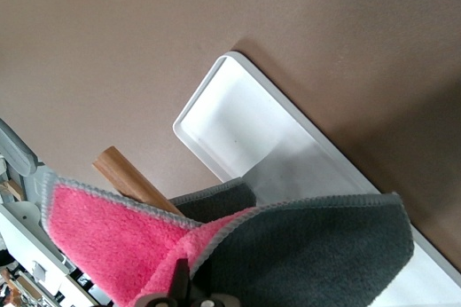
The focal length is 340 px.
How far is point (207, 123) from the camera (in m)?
0.26
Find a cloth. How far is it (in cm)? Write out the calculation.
Position in the image: (316, 258)
Edges: (61, 249), (401, 267)
Size in pixels = √((401 - 61)² + (267 - 249)²) = 340 px
Physical size ≈ 17.4 cm
Depth = focal length · physical size / size in pixels = 340 · 17.4 / 340 = 17.4 cm
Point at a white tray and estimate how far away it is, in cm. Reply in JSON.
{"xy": [238, 123], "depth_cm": 23.9}
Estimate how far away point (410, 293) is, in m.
0.24
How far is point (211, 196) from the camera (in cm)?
23.0
